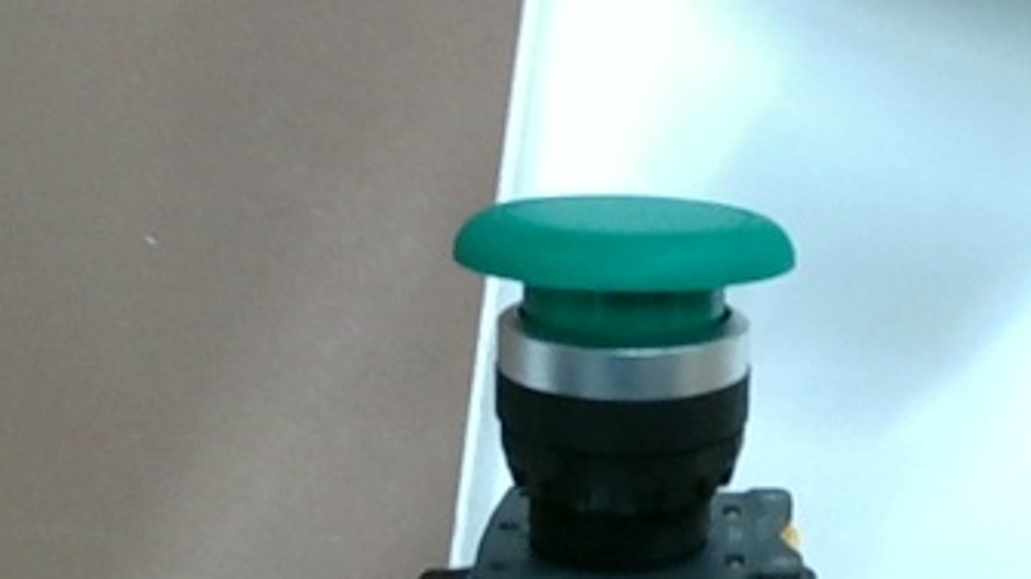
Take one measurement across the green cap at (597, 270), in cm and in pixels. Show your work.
True size ≈ 3.6 cm
Edge pixels: (465, 266), (766, 277)
Size in the image = √((766 - 465)² + (277 - 266)²) = 301 px
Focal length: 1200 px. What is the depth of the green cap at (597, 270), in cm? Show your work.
Distance from the camera = focal length × true size / size in the image = 1200 × 3.6 / 301 = 14.4 cm
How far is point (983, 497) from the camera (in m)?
0.279
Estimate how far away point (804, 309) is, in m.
0.274
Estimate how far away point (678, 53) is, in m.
0.268
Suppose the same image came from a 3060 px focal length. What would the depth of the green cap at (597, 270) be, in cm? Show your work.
Distance from the camera = focal length × true size / size in the image = 3060 × 3.6 / 301 = 36.6 cm
